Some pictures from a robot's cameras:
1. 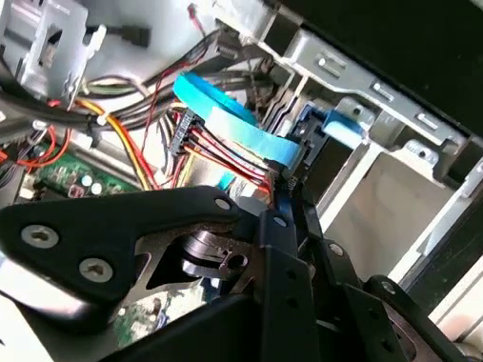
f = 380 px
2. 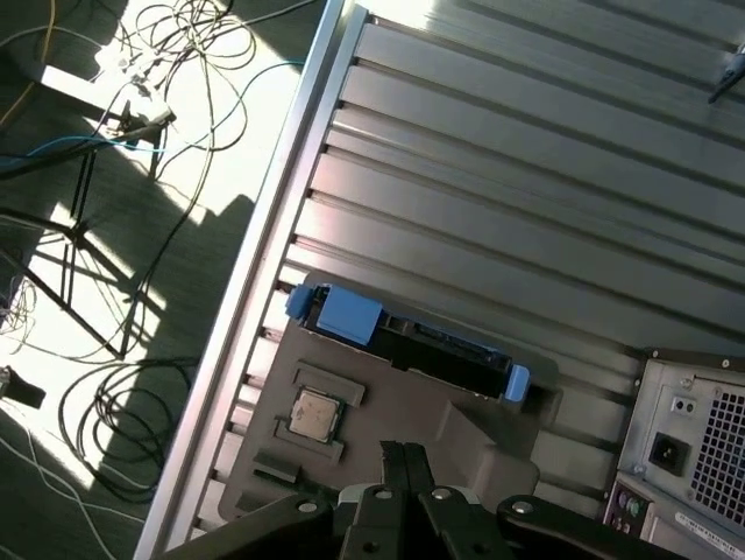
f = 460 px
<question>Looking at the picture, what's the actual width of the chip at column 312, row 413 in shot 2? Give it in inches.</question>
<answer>1.4</answer>
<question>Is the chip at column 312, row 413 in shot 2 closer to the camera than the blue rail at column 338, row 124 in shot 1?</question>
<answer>no</answer>
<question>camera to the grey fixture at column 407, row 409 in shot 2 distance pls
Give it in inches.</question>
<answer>14.3</answer>
